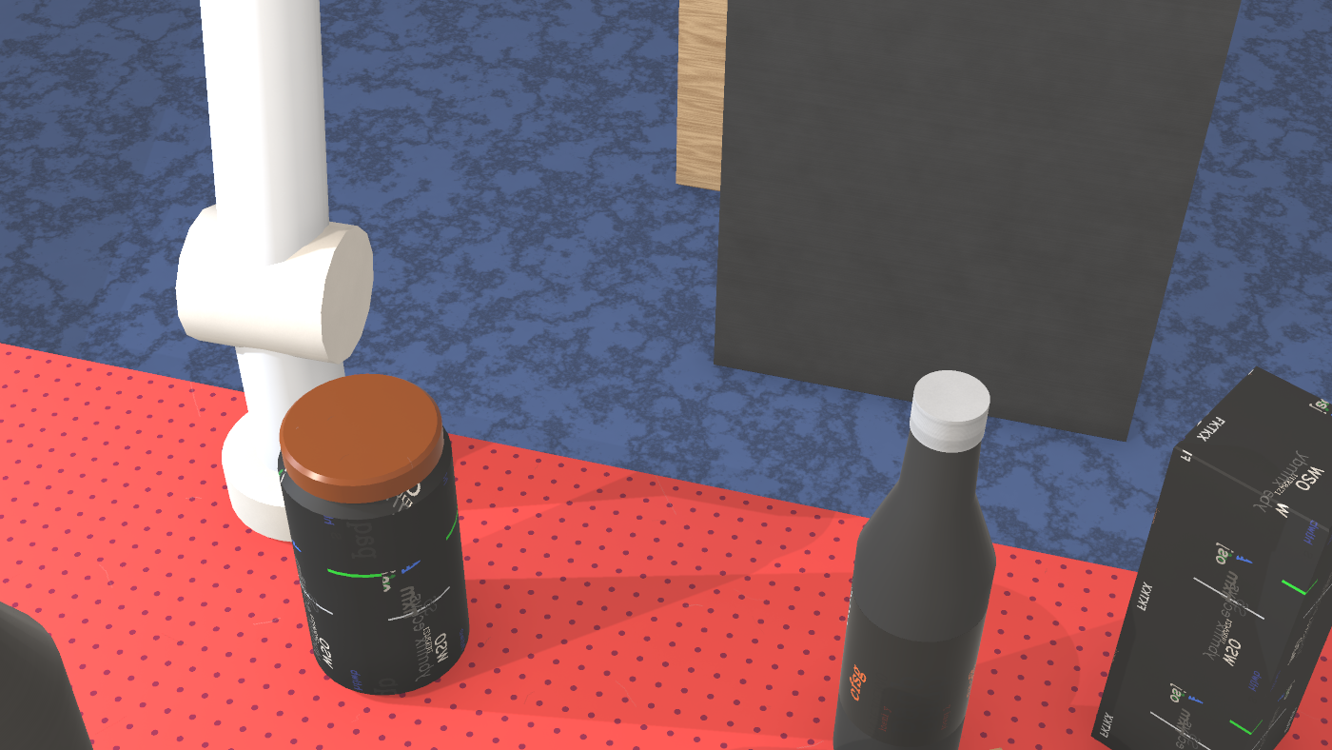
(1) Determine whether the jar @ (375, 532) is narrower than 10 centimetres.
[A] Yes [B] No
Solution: [A] Yes
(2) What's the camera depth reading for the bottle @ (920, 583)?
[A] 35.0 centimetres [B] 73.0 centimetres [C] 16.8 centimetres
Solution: [B] 73.0 centimetres
